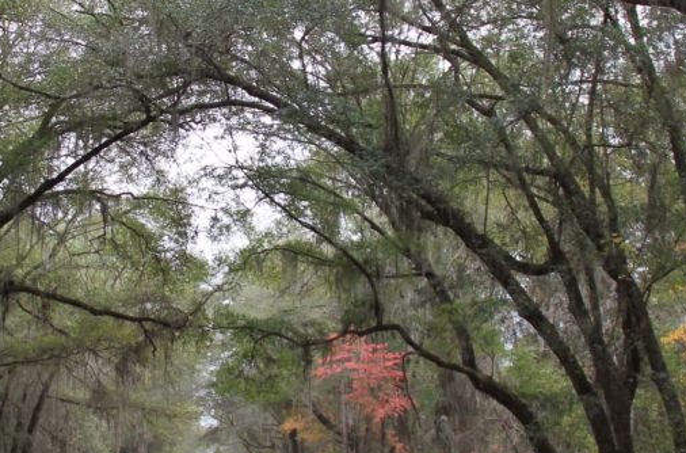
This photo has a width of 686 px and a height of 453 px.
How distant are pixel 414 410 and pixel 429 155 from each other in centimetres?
1406

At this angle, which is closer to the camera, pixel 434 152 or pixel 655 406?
pixel 434 152

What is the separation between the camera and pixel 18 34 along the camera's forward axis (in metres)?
11.6

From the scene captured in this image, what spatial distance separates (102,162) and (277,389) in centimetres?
486

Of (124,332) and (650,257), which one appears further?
(124,332)

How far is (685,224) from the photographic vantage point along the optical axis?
1011 cm

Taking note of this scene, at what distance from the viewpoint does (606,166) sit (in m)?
10.3

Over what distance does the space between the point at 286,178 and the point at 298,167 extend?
22.9 inches

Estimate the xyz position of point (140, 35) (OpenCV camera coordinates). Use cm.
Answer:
(-234, -220, 962)

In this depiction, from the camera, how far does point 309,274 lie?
47.8ft

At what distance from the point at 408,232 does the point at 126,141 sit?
508cm

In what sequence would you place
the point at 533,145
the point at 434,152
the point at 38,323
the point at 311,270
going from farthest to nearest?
the point at 38,323
the point at 311,270
the point at 533,145
the point at 434,152

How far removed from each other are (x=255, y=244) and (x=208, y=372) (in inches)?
708

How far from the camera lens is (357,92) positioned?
32.7 feet

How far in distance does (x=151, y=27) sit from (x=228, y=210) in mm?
4649

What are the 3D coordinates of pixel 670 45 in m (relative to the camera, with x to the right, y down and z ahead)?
(3.46, -1.93, 9.48)

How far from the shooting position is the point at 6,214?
13.4 metres

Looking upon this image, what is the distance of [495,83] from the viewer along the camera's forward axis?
11.4 m

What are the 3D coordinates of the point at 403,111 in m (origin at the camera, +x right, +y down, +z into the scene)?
(0.72, -1.41, 10.61)

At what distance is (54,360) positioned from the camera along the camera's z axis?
17.1 meters

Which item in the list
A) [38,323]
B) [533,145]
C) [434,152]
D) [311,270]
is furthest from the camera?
[38,323]

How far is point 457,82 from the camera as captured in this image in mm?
10185

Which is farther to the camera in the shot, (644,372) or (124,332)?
(124,332)
